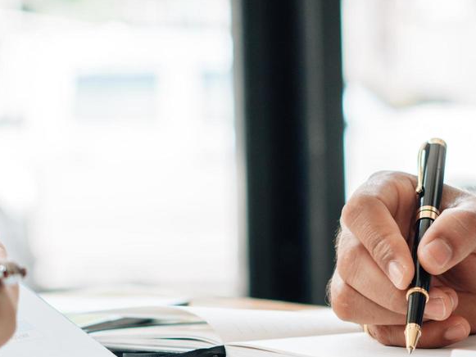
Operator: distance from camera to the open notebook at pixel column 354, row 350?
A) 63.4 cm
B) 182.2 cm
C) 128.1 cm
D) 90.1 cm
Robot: D)
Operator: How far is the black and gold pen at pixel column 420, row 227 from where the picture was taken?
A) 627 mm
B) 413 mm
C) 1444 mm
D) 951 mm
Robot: D)
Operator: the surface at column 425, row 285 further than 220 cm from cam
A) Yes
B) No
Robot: B)
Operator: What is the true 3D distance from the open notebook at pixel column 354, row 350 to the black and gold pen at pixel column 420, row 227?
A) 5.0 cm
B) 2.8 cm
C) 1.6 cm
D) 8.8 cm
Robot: D)
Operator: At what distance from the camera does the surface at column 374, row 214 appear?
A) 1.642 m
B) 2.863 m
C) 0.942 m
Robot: C)
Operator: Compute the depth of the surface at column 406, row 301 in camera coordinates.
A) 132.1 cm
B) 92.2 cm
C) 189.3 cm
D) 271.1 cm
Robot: B)
